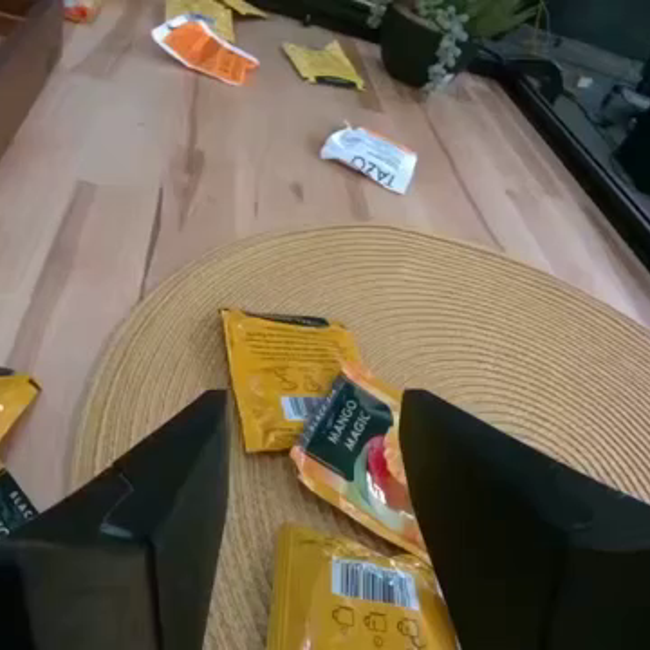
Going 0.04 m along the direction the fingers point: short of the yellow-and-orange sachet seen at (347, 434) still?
Yes
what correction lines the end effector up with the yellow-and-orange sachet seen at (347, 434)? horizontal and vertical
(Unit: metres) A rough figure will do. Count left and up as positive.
(-0.02, -0.06)
